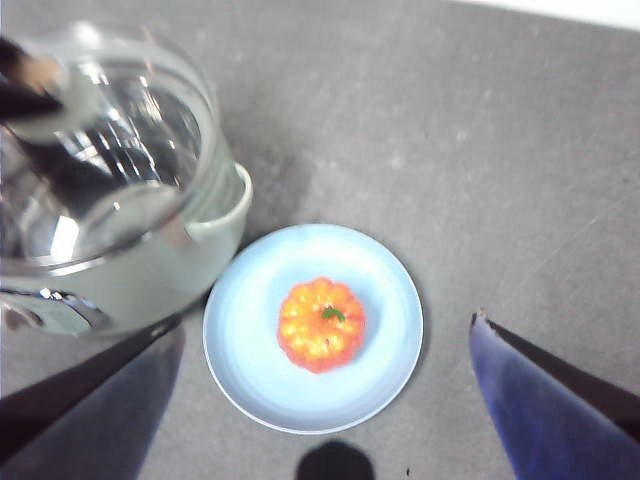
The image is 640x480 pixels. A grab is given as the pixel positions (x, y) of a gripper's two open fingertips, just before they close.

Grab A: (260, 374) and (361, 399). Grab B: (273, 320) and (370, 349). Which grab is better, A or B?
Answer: B

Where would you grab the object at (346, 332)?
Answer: [[270, 337], [371, 320]]

